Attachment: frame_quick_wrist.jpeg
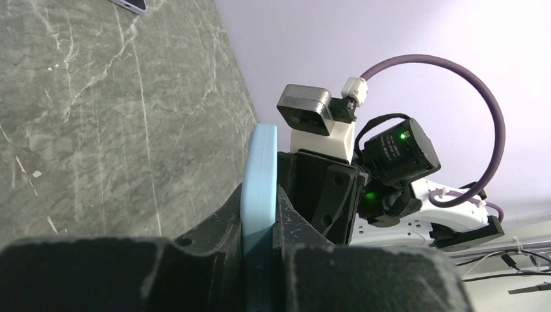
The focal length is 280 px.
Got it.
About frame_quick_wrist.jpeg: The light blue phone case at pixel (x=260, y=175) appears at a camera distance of 0.106 m.
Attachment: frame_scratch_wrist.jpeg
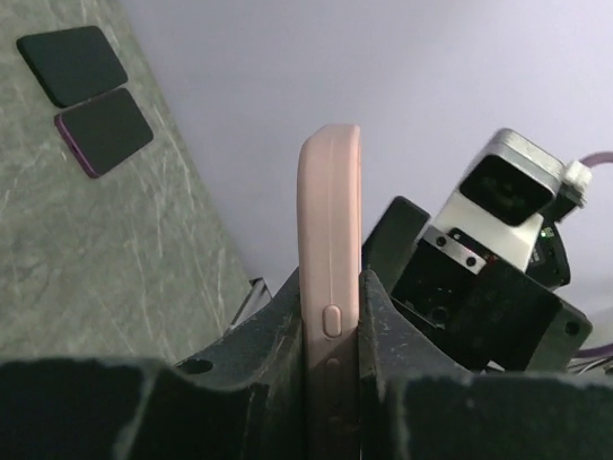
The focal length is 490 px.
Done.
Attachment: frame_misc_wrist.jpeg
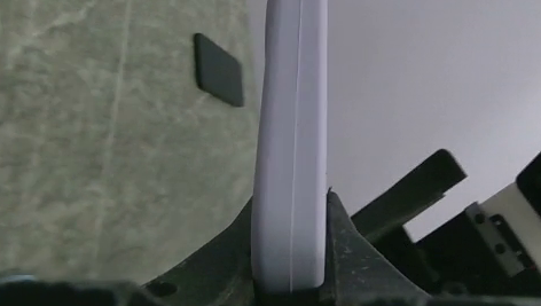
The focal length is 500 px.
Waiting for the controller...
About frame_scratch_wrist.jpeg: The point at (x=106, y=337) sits 0.468 m from the camera.
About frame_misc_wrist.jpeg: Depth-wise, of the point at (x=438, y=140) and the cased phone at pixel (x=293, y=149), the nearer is the cased phone at pixel (x=293, y=149).
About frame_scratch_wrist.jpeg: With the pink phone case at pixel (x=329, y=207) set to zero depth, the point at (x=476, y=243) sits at 0.165 m.
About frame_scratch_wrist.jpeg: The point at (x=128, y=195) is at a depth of 0.570 m.
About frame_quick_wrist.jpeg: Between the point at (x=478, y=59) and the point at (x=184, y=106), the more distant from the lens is the point at (x=478, y=59).
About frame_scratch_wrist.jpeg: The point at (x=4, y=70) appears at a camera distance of 0.457 m.
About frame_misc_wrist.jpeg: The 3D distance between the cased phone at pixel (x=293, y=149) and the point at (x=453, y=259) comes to 0.231 m.
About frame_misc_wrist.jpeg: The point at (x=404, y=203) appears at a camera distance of 0.274 m.
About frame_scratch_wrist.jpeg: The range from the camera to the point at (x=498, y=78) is 0.678 m.
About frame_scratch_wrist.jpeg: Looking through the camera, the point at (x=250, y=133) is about 0.759 m away.
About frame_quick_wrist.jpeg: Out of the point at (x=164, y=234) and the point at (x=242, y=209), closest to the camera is the point at (x=242, y=209).
